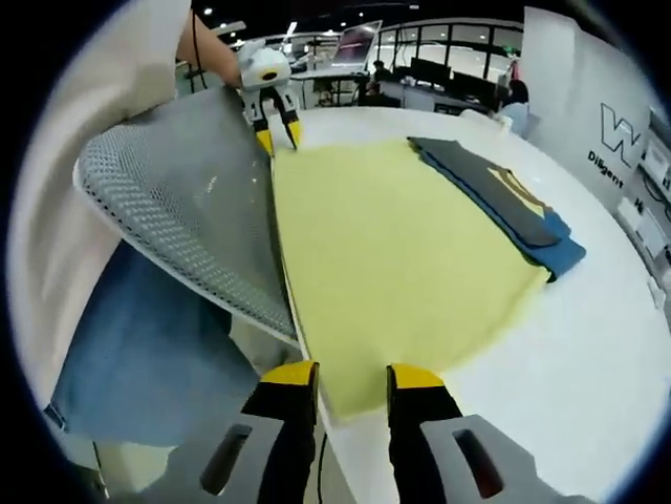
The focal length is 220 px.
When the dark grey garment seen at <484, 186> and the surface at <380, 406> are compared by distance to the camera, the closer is the surface at <380, 406>.
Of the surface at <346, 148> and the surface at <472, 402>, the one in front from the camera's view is the surface at <472, 402>.
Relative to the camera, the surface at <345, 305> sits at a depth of 15.8 cm.
